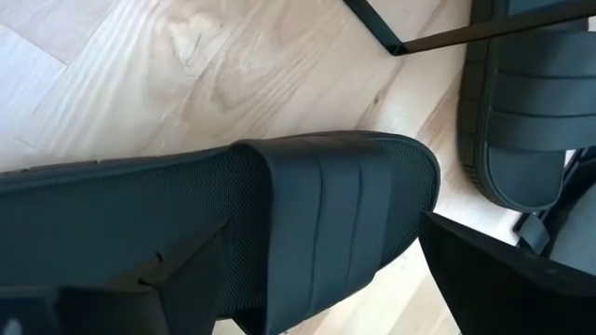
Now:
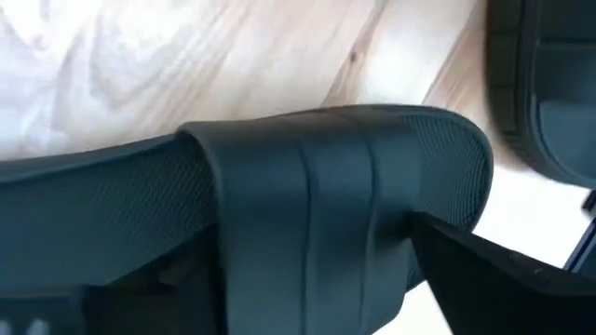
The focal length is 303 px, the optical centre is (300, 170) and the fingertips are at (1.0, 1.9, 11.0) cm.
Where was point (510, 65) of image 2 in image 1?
[473, 120]
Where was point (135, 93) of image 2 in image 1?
[238, 103]
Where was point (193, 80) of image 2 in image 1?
[275, 100]
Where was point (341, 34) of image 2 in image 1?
[370, 86]
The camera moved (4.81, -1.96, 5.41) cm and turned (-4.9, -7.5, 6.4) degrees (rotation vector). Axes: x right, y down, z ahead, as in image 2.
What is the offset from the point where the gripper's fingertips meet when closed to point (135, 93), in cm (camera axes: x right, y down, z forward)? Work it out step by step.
Same point in image 1: (238, 103)
Lens distortion: small
With the camera's turn undone = (238, 103) rotated by (4.9, 7.5, -6.4) degrees = (269, 82)
Disparity in x = 269 - 135 = 134 px
Pixels from centre = 269 - 300 = -31 px
Depth = (focal length · move right - pixels from centre · move ahead) / disparity = (303 · 4.81 - (-31) · 5.41) / 134 = (1457.43 - (-167.71)) / 134 = 1625.14 / 134 = 12.1 cm
Right of the camera = (x - centre x) · depth / focal length = (135 - 300) · 12.1 / 303 = -6.6 cm
Down from the camera = (y - centre y) · depth / focal length = (93 - 170) · 12.1 / 303 = -3.1 cm
Offset = (right, down, depth) - fingertips = (-6.6, -3.1, 12.1) - (1.0, 1.9, 11.0) = (-7.6, -5.0, 1.1) cm
Between the fingers? no
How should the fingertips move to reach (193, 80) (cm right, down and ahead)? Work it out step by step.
Same point in image 1: (275, 100)
Lens distortion: small
With the camera's turn undone = (275, 100) rotated by (4.9, 7.5, -6.4) degrees = (305, 74)
Disparity in x = 305 - 193 = 112 px
Pixels from centre = 305 - 300 = 5 px
Depth = (focal length · move right - pixels from centre · move ahead) / disparity = (303 · 4.81 - 5 · 5.41) / 112 = (1457.43 - 27.05) / 112 = 1430.38 / 112 = 12.8 cm
Right of the camera = (x - centre x) · depth / focal length = (193 - 300) · 12.8 / 303 = -4.5 cm
Down from the camera = (y - centre y) · depth / focal length = (80 - 170) · 12.8 / 303 = -3.8 cm
Offset = (right, down, depth) - fingertips = (-4.5, -3.8, 12.8) - (1.0, 1.9, 11.0) = (-5.5, -5.7, 1.8) cm
Between the fingers? no
